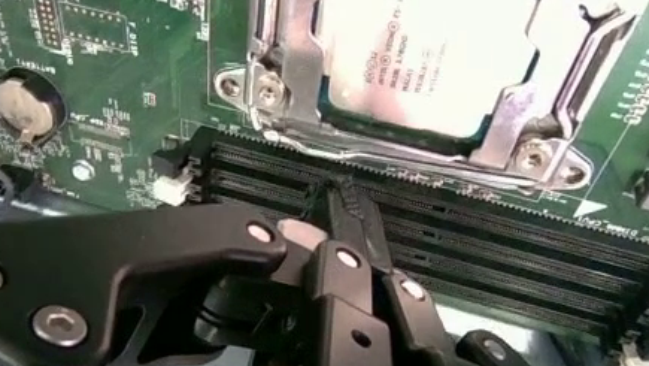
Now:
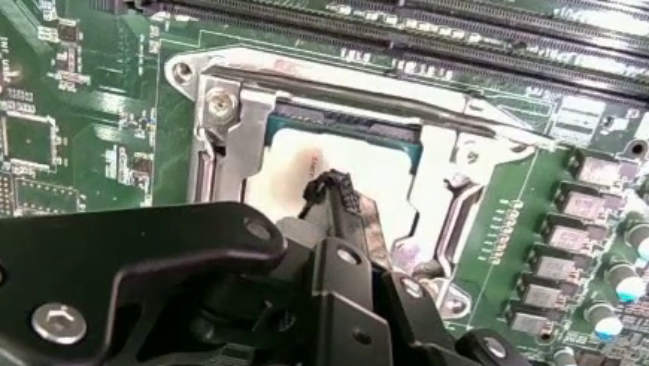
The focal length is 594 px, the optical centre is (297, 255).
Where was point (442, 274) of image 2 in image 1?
[560, 133]
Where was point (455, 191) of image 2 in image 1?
[594, 23]
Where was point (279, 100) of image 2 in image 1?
out of view
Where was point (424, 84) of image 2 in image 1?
out of view
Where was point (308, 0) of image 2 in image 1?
out of view
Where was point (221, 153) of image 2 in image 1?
out of view
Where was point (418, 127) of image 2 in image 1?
out of view
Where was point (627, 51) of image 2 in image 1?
out of view
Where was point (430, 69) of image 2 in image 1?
out of view
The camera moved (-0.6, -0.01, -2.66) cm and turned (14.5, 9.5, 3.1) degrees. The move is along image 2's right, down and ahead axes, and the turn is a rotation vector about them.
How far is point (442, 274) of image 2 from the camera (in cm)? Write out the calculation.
Same point in image 1: (560, 133)
Lens distortion: small
Without the rotation = (560, 133) rotated by (-14.5, -9.5, -3.1) degrees = (442, 277)
Parallax in y = 277 − 274 = 3 px, too small to triangulate
Estimated depth ≈ 18.3 cm
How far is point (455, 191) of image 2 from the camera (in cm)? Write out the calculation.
Same point in image 1: (594, 23)
Lens distortion: small
Without the rotation = (594, 23) rotated by (-14.5, -9.5, -3.1) degrees = (458, 182)
Parallax in y = 182 − 191 = -9 px, too small to triangulate
Estimated depth ≈ 16.8 cm
